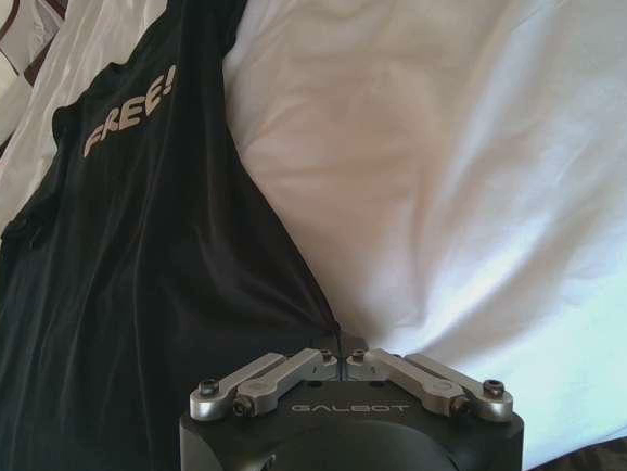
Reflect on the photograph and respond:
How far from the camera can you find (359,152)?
0.901 feet

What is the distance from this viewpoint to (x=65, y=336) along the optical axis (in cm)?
39.3

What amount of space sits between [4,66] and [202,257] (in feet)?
13.999

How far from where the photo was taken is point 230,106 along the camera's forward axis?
40.6cm

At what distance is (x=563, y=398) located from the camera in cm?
19.7

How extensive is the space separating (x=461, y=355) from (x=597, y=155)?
0.112 metres

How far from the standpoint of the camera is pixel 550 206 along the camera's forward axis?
201 mm

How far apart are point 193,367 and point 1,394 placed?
29.2 cm

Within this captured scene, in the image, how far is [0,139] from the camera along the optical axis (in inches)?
125.70

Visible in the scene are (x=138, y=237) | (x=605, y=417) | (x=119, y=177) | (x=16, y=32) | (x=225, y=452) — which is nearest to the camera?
(x=225, y=452)

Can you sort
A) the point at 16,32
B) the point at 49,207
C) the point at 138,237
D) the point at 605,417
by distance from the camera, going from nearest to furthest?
1. the point at 605,417
2. the point at 138,237
3. the point at 49,207
4. the point at 16,32

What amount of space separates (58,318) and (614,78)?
0.479m

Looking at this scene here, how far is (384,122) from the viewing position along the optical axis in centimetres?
27.2

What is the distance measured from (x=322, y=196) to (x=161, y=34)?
0.486 metres

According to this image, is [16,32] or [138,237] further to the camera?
[16,32]

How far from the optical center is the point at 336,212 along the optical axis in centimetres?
26.8

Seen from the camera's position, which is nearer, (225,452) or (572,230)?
(225,452)

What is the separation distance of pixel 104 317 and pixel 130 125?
0.857 ft

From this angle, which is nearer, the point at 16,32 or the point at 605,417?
the point at 605,417

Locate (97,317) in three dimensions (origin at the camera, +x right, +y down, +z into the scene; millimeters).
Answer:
(-196, 74, 380)

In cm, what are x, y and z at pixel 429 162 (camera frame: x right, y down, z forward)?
(6.6, -4.2, 24.4)

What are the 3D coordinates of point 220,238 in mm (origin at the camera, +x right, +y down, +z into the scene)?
(-64, 2, 295)

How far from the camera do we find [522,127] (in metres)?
0.217
